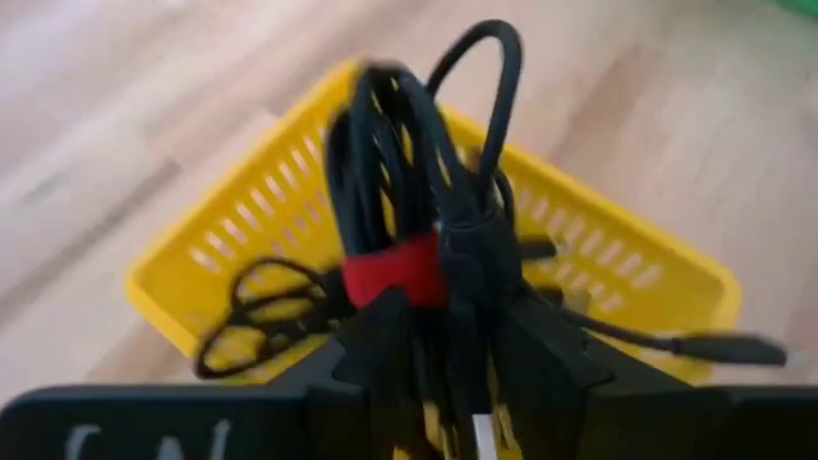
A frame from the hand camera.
Q1. If one arm comes in from the left edge of the photo and another from the right, which arm is farther from the yellow basket @ (662, 291), right or left? Format: JSON
A1. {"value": "left"}

Q2. Hooking the yellow basket @ (662, 291) and towing it leftward across the picture would take it which way, toward the centre or away from the centre? Format: JSON
A2. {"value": "toward the centre"}

